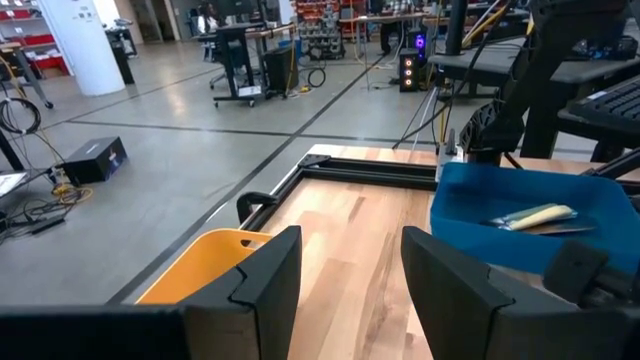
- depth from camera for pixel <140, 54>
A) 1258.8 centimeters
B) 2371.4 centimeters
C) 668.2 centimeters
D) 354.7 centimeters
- C
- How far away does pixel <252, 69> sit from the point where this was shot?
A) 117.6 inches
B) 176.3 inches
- B
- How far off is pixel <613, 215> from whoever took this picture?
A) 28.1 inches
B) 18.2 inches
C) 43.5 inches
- B
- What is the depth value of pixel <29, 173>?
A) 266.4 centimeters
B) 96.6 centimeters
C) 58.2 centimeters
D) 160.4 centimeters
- A
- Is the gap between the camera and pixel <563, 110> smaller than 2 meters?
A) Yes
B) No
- A
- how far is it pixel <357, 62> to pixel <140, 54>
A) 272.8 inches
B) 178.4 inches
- B
